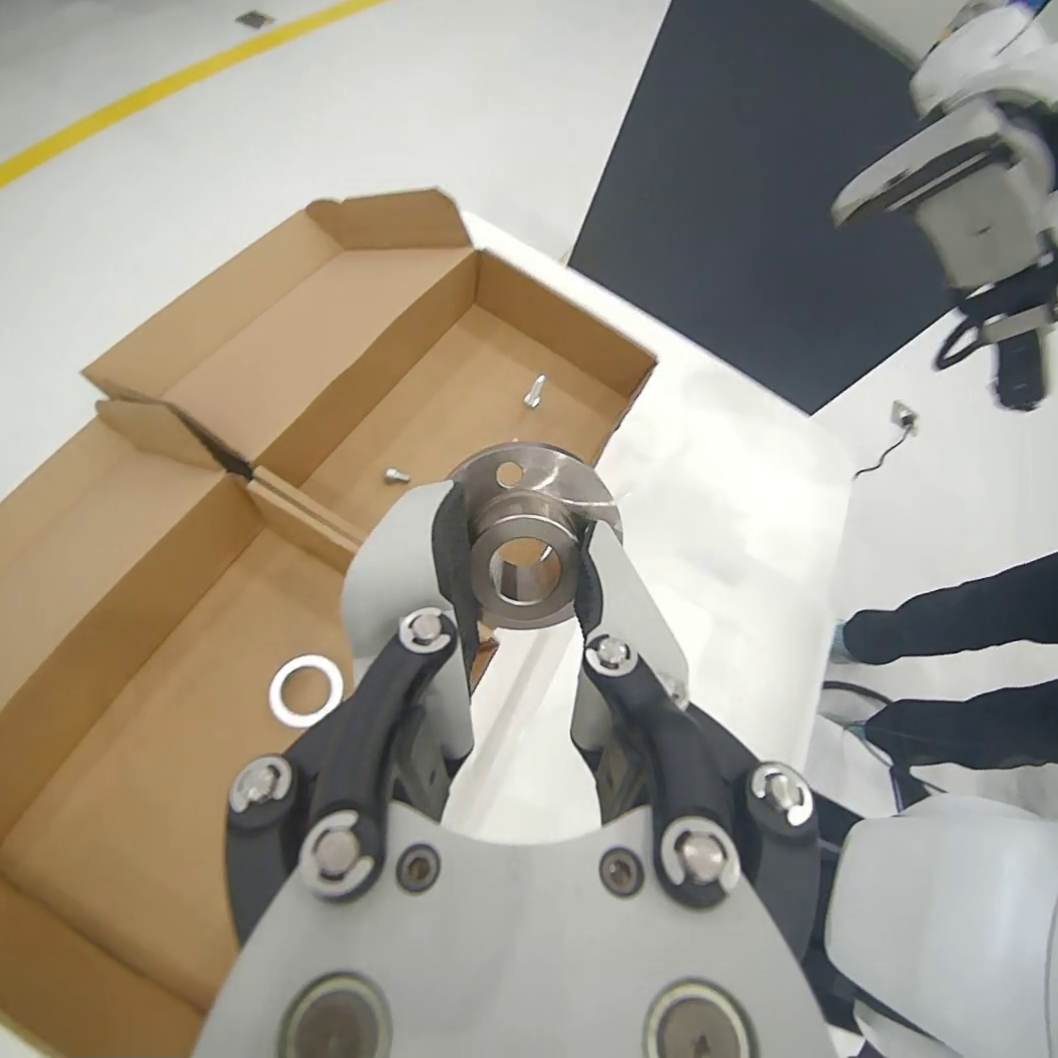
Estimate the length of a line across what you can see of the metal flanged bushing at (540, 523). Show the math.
True span: about 5.2 cm
Opposite edges: (525, 442), (558, 622)
Span in the image = sqrt((558 - 525)^2 + (622 - 442)^2) = 183 px
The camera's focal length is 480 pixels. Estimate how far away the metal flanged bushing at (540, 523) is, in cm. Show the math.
Distance = focal length * true span / span in the image = 480 * 5.2 / 183 = 13.6 cm
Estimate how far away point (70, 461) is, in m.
0.434
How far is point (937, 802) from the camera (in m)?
0.440
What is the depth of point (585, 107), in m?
2.088
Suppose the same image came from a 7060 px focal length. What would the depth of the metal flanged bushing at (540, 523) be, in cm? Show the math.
Distance = focal length * true span / span in the image = 7060 * 5.2 / 183 = 200.6 cm
